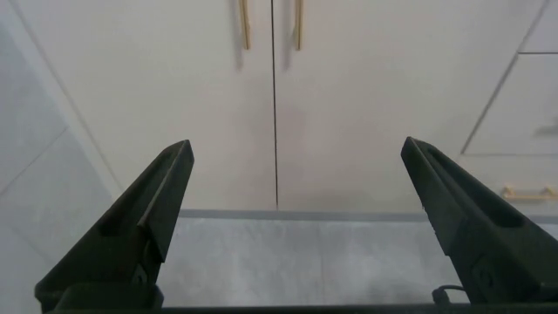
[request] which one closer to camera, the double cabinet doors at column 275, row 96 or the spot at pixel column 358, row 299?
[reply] the double cabinet doors at column 275, row 96
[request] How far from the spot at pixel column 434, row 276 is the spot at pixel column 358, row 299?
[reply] 216 millimeters
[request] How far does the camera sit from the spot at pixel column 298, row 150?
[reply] 611 millimeters
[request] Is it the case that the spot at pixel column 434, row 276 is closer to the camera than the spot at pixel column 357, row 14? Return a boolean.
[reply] false
